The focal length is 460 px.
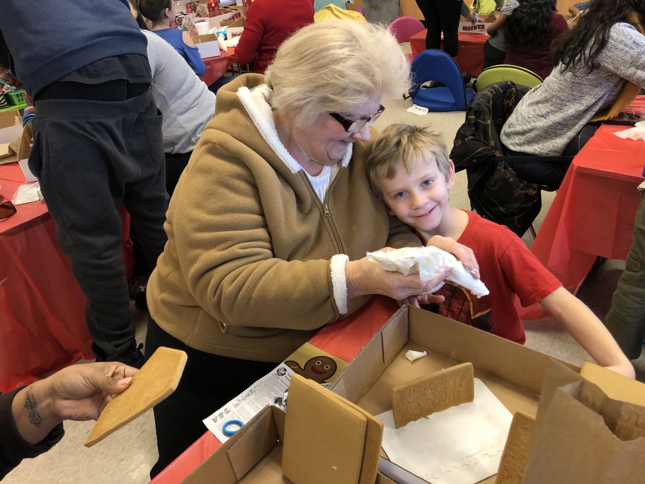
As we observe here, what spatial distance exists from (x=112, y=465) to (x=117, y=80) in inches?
61.0

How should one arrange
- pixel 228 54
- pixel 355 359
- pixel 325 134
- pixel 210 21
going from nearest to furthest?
1. pixel 355 359
2. pixel 325 134
3. pixel 228 54
4. pixel 210 21

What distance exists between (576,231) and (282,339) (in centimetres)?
160

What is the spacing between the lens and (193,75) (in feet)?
8.50

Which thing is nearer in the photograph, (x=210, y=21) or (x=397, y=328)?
(x=397, y=328)

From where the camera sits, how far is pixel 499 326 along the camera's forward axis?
4.32 ft

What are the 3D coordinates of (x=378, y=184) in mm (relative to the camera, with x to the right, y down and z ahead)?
(158, -163, 1285)

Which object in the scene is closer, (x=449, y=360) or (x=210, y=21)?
(x=449, y=360)

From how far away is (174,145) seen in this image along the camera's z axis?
2.58 m

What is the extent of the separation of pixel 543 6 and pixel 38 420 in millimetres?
4415

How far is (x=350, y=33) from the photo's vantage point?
1063 mm

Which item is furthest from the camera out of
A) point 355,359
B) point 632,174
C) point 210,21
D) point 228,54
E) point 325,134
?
point 210,21

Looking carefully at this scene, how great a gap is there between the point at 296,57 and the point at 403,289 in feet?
1.97

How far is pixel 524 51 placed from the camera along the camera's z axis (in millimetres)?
4016

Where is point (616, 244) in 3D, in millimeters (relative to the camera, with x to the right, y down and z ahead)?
(1318, 11, 2045)

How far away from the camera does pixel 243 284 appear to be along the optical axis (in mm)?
1031

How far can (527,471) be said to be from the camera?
489mm

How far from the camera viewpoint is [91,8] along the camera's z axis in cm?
166

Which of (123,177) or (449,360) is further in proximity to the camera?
(123,177)

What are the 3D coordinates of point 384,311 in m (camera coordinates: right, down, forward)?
(0.16, 0.18, 1.20)

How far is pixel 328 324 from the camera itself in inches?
46.2

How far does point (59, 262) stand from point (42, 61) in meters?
0.98

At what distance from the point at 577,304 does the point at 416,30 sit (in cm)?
577
